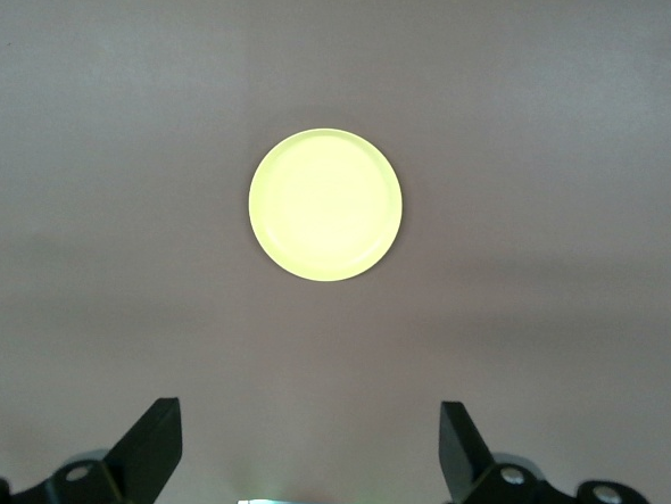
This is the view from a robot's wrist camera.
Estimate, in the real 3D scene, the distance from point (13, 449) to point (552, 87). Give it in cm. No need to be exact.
89 cm
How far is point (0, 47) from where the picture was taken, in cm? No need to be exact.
52 cm
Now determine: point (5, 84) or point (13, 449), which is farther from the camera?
point (13, 449)
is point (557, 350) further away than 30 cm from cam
yes
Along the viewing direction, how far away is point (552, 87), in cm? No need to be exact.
51 cm
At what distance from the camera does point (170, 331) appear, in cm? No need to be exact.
60 cm
